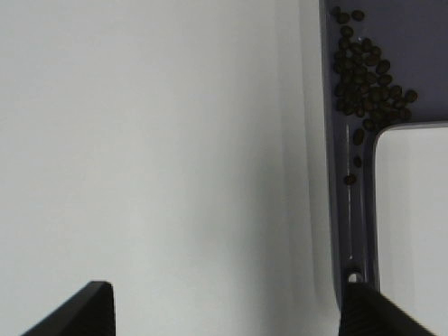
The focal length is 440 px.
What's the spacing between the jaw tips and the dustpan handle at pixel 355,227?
24.3 cm
